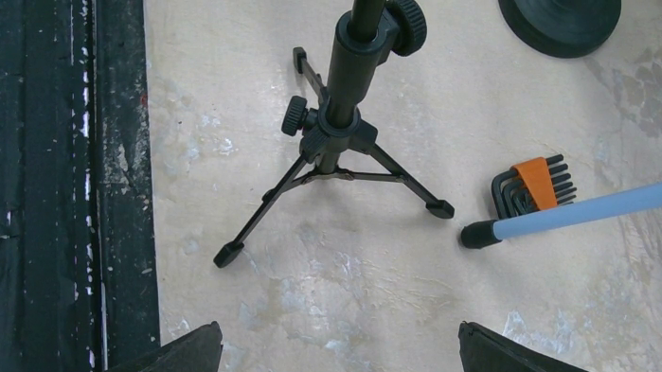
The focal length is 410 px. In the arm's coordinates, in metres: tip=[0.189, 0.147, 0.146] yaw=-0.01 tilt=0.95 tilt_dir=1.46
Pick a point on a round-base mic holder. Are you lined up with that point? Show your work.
Round-base mic holder: at (563, 27)
Where the gripper would land if it went straight down: (312, 327)
Error right in the image ~ 0.207 m
Error up in the image ~ 0.243 m
Image right, in the arm's axes = (cos(yaw), sin(yaw)) = (cos(-0.01), sin(-0.01)) = (1.000, -0.010)
Image up, in the arm's axes = (-sin(yaw), cos(yaw)) = (0.010, 1.000)
Move = error right * image right + error up * image up = 0.207 * (1.000, -0.010) + 0.243 * (0.010, 1.000) = (0.209, 0.241) m
Target = tip + move = (0.189, 0.147) + (0.209, 0.241) = (0.398, 0.388) m
Distance to move = sqrt(0.209**2 + 0.241**2) = 0.319 m
Lined up (within 0.02 m)? 0.319 >= 0.02, so no
